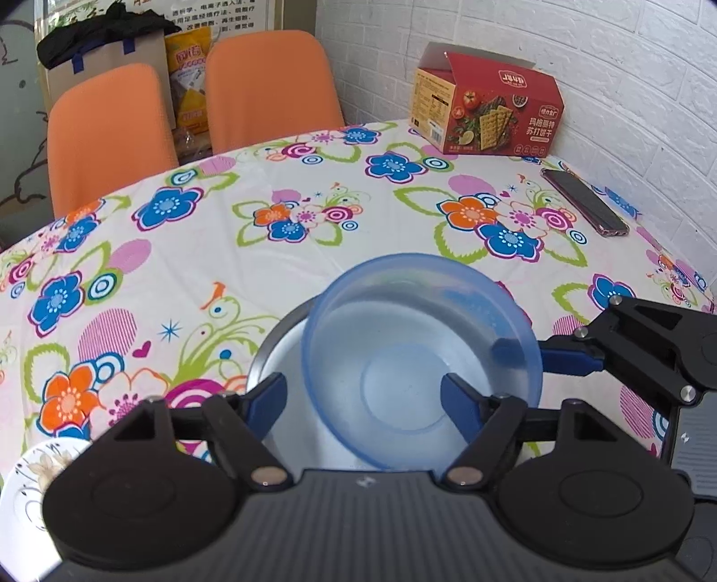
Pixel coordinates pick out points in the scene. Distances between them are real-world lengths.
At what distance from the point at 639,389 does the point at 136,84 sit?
961mm

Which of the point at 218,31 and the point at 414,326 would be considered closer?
the point at 414,326

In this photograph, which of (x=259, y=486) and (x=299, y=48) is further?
(x=299, y=48)

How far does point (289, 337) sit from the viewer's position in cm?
16.7

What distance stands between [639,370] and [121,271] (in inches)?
15.20

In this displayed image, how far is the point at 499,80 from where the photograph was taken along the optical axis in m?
0.390

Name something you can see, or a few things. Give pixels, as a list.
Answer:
- white cloth (381, 250)
- white brick-patterned wall (582, 40)

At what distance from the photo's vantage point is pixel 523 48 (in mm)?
454

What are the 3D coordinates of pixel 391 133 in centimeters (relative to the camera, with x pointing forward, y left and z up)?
(49.5, -3.6, 26.6)

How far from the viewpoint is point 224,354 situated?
217 mm

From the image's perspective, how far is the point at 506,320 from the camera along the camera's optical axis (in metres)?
0.141

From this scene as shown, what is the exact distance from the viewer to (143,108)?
1.834 ft

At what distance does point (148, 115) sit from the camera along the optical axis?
22.61 inches

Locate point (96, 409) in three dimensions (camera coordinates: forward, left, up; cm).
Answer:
(17.1, 19.8, -8.1)

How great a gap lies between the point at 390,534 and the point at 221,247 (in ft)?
0.966

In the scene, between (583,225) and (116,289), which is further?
(583,225)

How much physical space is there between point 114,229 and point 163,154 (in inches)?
18.72

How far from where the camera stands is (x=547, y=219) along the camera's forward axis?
37.1 centimetres
